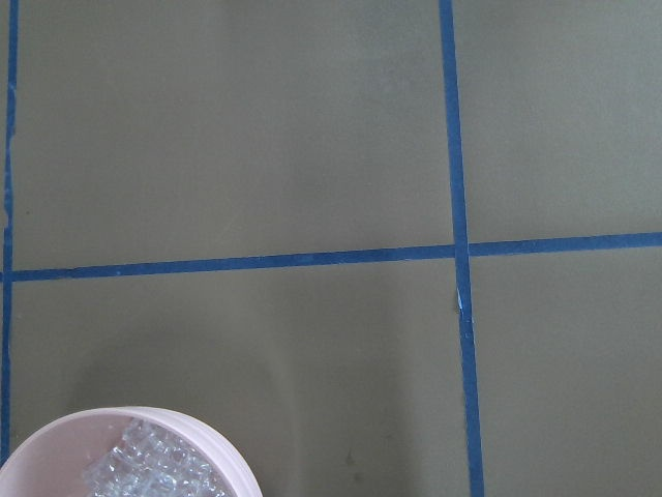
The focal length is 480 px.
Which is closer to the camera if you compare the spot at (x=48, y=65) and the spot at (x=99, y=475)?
spot at (x=99, y=475)
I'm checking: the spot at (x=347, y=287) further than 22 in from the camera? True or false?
false
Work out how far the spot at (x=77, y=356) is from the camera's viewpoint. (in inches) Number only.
16.6
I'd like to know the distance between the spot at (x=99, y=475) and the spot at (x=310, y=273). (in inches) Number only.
8.8
